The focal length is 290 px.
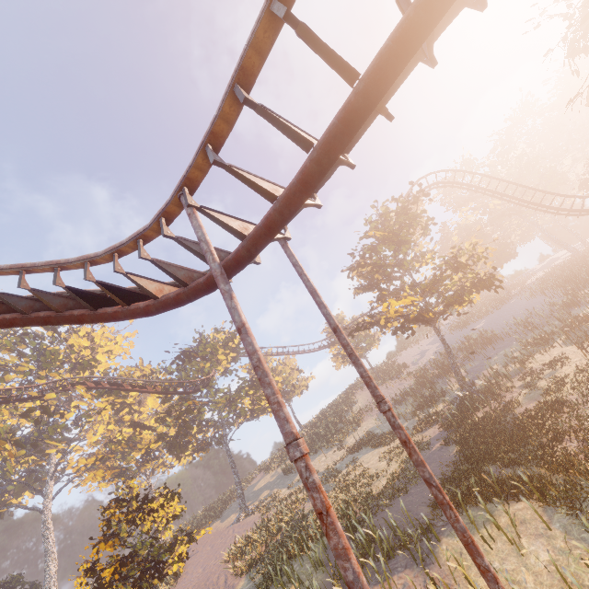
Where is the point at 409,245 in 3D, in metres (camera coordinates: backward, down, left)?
(-21.62, -3.62, -8.41)

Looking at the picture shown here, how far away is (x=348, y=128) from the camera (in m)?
3.65

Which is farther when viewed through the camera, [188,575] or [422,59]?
[188,575]

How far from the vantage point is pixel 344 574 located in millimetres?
2352

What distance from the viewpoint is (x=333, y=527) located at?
97.8 inches

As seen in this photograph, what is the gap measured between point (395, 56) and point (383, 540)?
15126 millimetres

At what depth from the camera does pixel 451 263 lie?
19.5 m

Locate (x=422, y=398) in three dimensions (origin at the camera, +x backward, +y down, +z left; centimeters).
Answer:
(-2661, 944, -1160)

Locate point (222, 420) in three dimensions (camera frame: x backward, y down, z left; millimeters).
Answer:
(-34594, 14756, 8486)

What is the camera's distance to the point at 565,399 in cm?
1419

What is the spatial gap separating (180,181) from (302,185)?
1892 millimetres

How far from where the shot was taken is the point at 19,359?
33688 millimetres

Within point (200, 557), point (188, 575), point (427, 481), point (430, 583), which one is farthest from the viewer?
point (200, 557)

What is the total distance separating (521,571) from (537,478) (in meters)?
3.17

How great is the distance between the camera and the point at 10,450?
1088 inches

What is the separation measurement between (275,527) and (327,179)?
76.1 feet

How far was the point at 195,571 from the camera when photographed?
2233 cm

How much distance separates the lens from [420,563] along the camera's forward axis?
9.93 m

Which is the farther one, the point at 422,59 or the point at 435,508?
the point at 435,508

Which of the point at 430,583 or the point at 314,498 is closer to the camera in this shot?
the point at 314,498

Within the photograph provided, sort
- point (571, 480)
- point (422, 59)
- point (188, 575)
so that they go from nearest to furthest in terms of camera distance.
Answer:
point (422, 59) < point (571, 480) < point (188, 575)

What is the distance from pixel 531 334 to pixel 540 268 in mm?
54044

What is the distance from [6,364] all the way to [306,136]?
1739 inches
